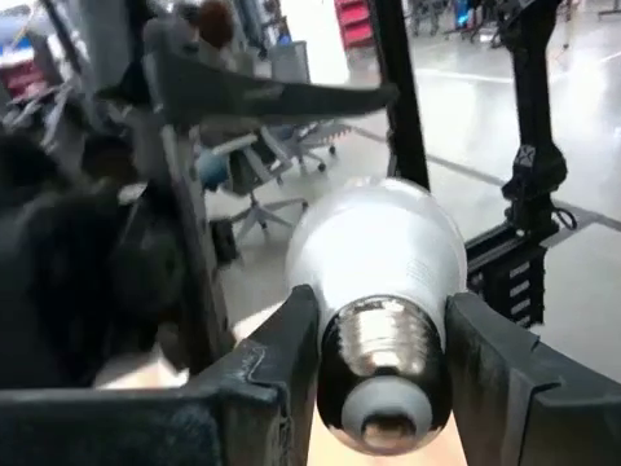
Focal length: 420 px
Between the frosted white lightbulb near column 377, row 278 and the spot at column 608, row 157, the one that comes first in depth is the frosted white lightbulb near column 377, row 278.
From the viewpoint of this photo, the spot at column 462, row 185 is 279.8 cm away.
The spot at column 580, row 170 has a depth from the camera of 256.3 cm.
Depth-wise, of the spot at column 61, row 237 and the spot at column 414, row 427, the nearer is the spot at column 414, row 427.
The depth at the spot at column 117, row 60 is 13.4 cm.
Measured from the camera, the spot at column 142, row 175 is 15.4 cm away.
The spot at column 462, row 185 and the frosted white lightbulb near column 377, row 278 are 291.2 cm apart.
